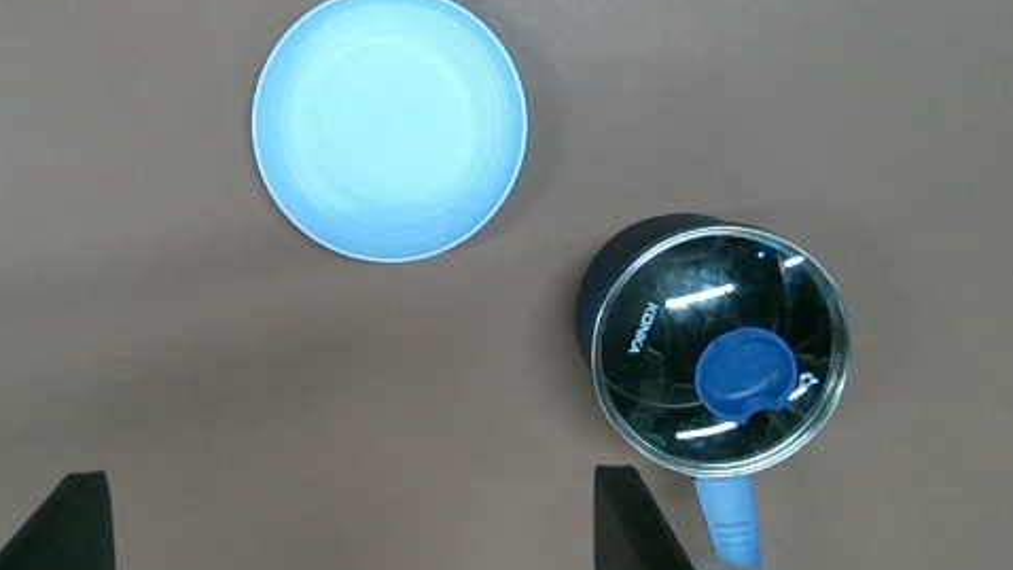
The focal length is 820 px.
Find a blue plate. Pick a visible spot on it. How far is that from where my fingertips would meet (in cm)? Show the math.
Where the fingertips would meet: at (354, 484), depth ≈ 16.4 cm
Blue plate: at (391, 123), depth ≈ 61.1 cm
Ahead = object depth - fingertip depth = 61.1 - 16.4 = 44.7 cm
Right of the fingertips ≈ -0.2 cm
Down from the fingertips ≈ -10.5 cm
Total distance = √(ahead² + right² + down²) = √(44.7² + (-0.2)² + (-10.5)²) = 45.9 cm
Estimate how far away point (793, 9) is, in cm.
59.9
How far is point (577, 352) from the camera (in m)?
0.633
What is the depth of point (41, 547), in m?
0.121
